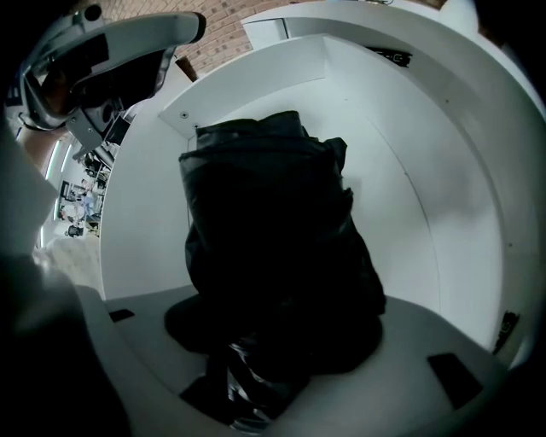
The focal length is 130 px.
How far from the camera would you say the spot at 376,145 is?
Roughly 0.116 m from the viewpoint.
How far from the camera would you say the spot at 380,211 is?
Roughly 0.107 m from the viewpoint.
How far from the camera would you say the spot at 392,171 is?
Roughly 0.107 m from the viewpoint.
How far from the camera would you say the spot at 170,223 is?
Roughly 0.145 m from the viewpoint.
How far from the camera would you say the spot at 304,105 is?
Roughly 0.151 m from the viewpoint.
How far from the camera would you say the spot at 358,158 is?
Roughly 0.121 m from the viewpoint.
